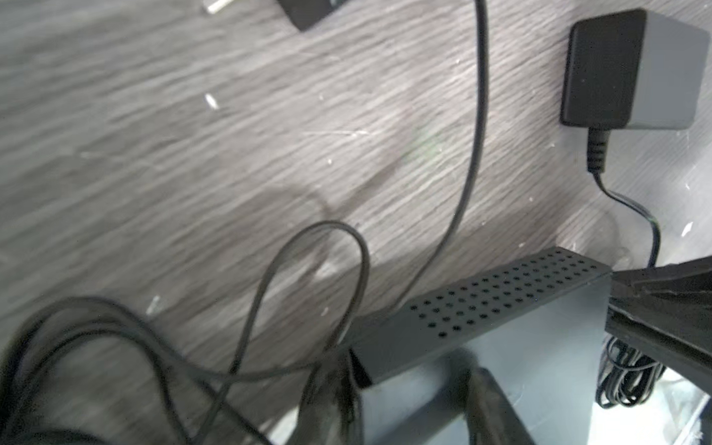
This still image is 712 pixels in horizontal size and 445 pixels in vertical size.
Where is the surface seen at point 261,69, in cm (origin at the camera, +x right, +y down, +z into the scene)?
(-2.0, -3.2, 7.6)

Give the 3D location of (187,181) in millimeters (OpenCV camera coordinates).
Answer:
(-35, -8, 77)

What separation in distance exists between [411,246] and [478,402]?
1.70 inches

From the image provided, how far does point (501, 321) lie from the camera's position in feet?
0.313

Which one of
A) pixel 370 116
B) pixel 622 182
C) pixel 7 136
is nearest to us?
pixel 7 136

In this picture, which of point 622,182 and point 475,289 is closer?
point 475,289

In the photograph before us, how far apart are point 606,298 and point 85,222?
15.1 centimetres

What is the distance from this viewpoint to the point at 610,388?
16.5 centimetres

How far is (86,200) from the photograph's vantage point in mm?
72

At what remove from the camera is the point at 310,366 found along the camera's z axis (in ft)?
0.326

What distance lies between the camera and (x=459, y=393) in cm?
9.3

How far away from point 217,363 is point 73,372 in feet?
0.084

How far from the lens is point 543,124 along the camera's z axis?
115 mm

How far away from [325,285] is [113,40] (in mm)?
66

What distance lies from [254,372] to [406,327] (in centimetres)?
4.0

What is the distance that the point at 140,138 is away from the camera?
0.237 feet

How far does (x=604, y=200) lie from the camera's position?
143mm

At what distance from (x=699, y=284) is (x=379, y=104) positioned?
15.9 cm

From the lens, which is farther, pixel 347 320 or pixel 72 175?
pixel 347 320

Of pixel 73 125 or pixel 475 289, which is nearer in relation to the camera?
pixel 73 125

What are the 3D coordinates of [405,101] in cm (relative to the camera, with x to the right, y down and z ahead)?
(1.4, -3.2, 9.2)

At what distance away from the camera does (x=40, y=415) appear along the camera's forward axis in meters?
0.079

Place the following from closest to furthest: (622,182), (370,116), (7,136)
1. (7,136)
2. (370,116)
3. (622,182)
